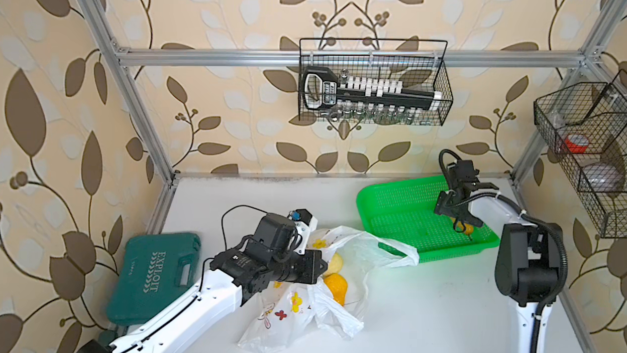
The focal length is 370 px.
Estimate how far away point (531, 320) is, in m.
0.629
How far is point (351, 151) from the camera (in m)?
1.209
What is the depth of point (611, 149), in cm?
82.8
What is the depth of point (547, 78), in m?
1.003
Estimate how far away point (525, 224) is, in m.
0.636
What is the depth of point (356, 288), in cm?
96.8
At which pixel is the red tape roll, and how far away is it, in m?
(576, 143), 0.828 m
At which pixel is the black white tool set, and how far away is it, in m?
(324, 88), 0.856 m
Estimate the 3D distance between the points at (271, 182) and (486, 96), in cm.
70.2
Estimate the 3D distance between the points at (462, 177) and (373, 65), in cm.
36.2
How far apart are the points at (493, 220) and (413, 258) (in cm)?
19.4
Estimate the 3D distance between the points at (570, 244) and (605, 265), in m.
0.124
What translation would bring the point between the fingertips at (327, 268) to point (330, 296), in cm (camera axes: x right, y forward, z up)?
0.5, -6.0, -4.6
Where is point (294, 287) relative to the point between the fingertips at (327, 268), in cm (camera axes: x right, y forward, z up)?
-7.2, -0.9, -3.8
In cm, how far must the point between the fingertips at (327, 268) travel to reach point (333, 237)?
9.3
